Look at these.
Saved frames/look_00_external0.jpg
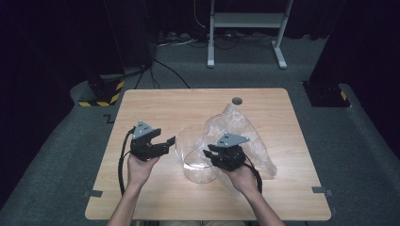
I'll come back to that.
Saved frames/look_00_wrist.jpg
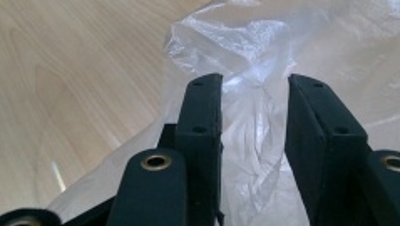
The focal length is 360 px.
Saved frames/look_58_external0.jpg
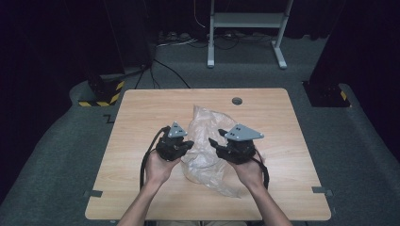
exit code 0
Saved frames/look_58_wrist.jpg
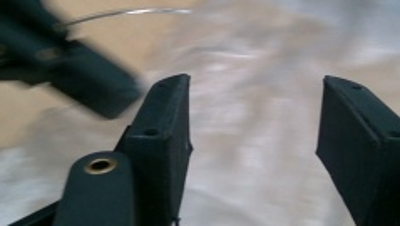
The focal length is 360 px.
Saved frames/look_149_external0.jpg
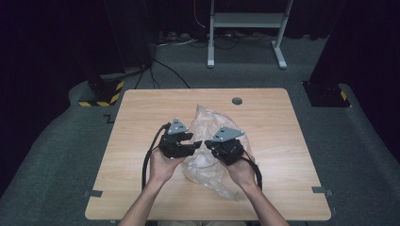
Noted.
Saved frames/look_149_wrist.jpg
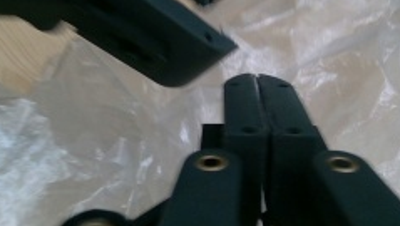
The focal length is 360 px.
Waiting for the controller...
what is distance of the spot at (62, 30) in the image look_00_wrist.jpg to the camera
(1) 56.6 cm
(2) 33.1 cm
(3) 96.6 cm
(2)
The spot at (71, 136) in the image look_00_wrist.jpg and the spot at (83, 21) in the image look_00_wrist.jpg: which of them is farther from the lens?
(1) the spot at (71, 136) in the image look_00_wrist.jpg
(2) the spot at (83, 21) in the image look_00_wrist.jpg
(2)
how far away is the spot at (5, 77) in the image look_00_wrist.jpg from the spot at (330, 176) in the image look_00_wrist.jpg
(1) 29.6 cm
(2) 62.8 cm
(1)
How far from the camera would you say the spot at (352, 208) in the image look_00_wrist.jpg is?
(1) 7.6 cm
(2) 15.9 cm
(1)
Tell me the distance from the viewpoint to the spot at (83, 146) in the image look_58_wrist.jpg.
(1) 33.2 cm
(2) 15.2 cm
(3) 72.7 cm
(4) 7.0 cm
(1)
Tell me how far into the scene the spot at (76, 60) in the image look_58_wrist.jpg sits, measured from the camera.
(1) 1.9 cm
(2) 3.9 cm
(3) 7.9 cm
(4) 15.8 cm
(4)
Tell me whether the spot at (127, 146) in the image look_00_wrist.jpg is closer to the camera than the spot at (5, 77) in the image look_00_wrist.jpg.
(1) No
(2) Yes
(2)
